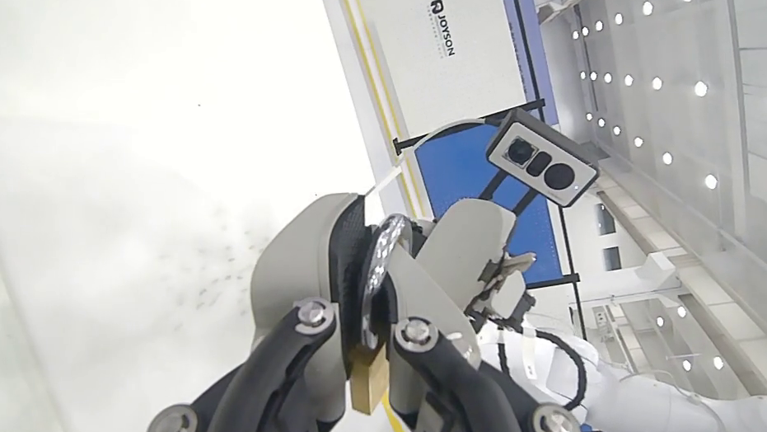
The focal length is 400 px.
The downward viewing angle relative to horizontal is 19°.
